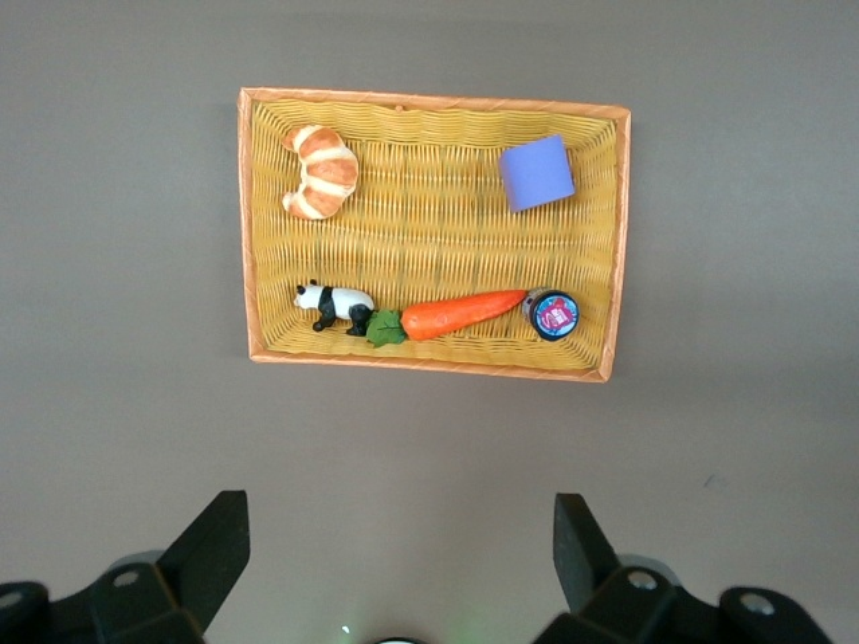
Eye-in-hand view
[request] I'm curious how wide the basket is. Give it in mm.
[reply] 280
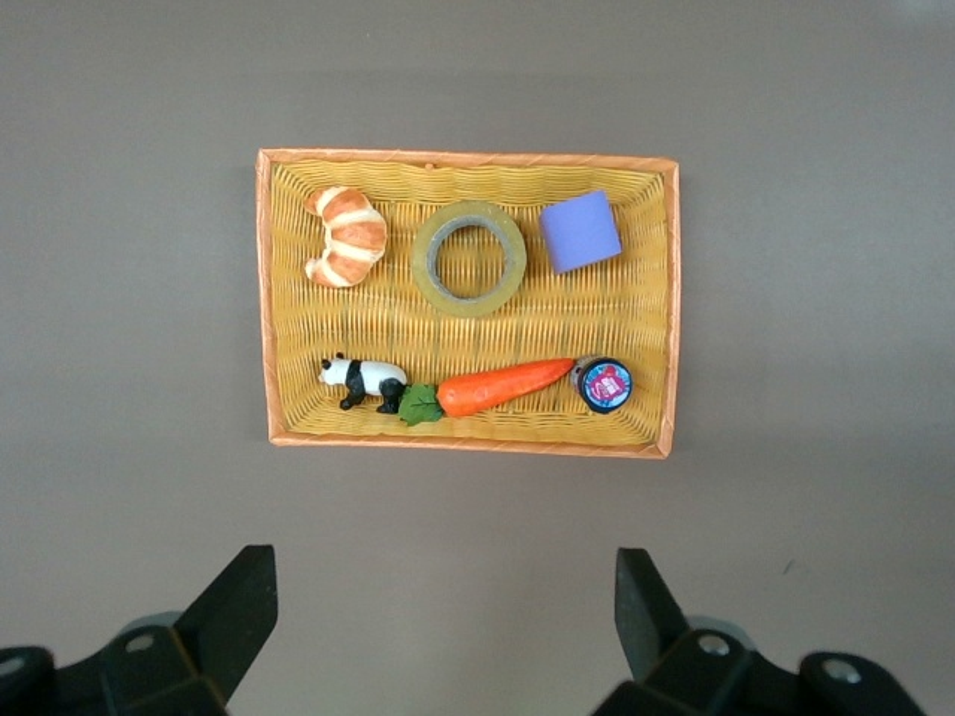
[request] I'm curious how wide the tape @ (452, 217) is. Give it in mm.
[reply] 109
